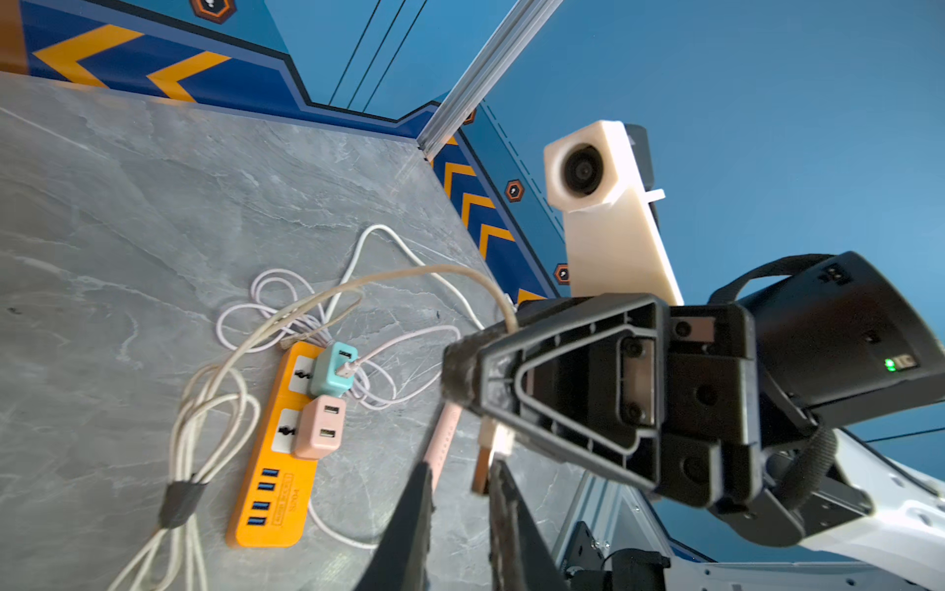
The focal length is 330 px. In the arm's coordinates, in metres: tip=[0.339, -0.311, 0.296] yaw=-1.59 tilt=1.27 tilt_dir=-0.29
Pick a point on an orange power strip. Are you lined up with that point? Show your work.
Orange power strip: pixel (267, 524)
Spot straight below the gripper: (233, 544)
Offset right in the picture ≈ 0.018 m
Offset up in the picture ≈ 0.012 m
Picture right, in the arm's axes = (cos(yaw), sin(yaw)) = (cos(-1.59), sin(-1.59)) = (-0.019, -1.000)
Picture up, in the arm's axes = (-sin(yaw), cos(yaw)) = (1.000, -0.019)
Move = offset right × picture right + offset up × picture up = 0.018 × (-0.019, -1.000) + 0.012 × (1.000, -0.019) = (0.012, -0.018) m
Goal = tip + move = (0.339, -0.311) + (0.012, -0.018) = (0.351, -0.329) m
Length of the move = √(0.012² + (-0.018)²) = 0.022 m
Lined up (within 0.02 m)? 0.022 ≥ 0.02, so no
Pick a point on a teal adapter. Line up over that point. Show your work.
Teal adapter: pixel (326, 384)
Spot straight below the gripper: (233, 544)
Offset right in the picture ≈ 0.021 m
Offset up in the picture ≈ 0.105 m
Picture right, in the arm's axes = (cos(yaw), sin(yaw)) = (cos(-1.59), sin(-1.59)) = (-0.019, -1.000)
Picture up, in the arm's axes = (-sin(yaw), cos(yaw)) = (1.000, -0.019)
Move = offset right × picture right + offset up × picture up = 0.021 × (-0.019, -1.000) + 0.105 × (1.000, -0.019) = (0.105, -0.023) m
Goal = tip + move = (0.339, -0.311) + (0.105, -0.023) = (0.444, -0.334) m
Length of the move = √(0.105² + (-0.023)²) = 0.107 m
Lined up already (within 0.02 m)? 0.107 ≥ 0.02, so no
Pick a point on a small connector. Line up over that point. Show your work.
Small connector: pixel (320, 421)
Spot straight below the gripper: (233, 544)
Offset right in the picture ≈ 0.023 m
Offset up in the picture ≈ 0.074 m
Picture right, in the arm's axes = (cos(yaw), sin(yaw)) = (cos(-1.59), sin(-1.59)) = (-0.019, -1.000)
Picture up, in the arm's axes = (-sin(yaw), cos(yaw)) = (1.000, -0.019)
Move = offset right × picture right + offset up × picture up = 0.023 × (-0.019, -1.000) + 0.074 × (1.000, -0.019) = (0.074, -0.024) m
Goal = tip + move = (0.339, -0.311) + (0.074, -0.024) = (0.413, -0.335) m
Length of the move = √(0.074² + (-0.024)²) = 0.078 m
Lined up already (within 0.02 m)? 0.078 ≥ 0.02, so no
